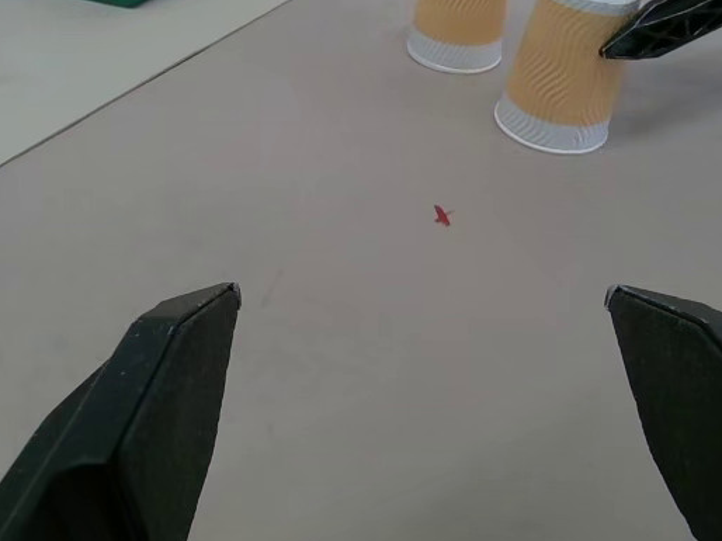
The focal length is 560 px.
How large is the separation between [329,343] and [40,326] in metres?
0.116

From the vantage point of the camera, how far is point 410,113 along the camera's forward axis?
0.346 metres

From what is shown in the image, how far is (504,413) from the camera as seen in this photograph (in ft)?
0.668

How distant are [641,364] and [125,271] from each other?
21.6 centimetres

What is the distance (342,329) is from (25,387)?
0.390 ft

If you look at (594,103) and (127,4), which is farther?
(127,4)

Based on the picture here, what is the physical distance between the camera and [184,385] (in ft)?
0.248

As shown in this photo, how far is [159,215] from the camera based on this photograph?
10.68 inches

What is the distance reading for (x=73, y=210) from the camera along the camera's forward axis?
10.72 inches

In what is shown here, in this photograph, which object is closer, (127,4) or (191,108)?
(191,108)

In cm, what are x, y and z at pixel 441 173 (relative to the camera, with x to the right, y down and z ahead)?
(4.4, -5.3, 30.5)

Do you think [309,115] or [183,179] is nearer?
[183,179]

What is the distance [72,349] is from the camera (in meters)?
0.218

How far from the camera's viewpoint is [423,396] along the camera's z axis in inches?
8.21

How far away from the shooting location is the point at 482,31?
376mm

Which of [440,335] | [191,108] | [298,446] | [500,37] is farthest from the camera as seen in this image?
[500,37]

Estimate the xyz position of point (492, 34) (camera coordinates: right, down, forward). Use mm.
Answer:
(91, -163, 382)

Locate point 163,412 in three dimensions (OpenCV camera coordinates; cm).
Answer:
(-2.4, 1.7, 6.9)

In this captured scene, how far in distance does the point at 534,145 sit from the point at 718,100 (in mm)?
160

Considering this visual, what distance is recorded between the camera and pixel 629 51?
11.43 inches

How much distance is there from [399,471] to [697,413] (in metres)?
0.128

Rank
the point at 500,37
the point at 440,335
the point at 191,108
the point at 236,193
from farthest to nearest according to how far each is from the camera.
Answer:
the point at 500,37 > the point at 191,108 > the point at 236,193 > the point at 440,335
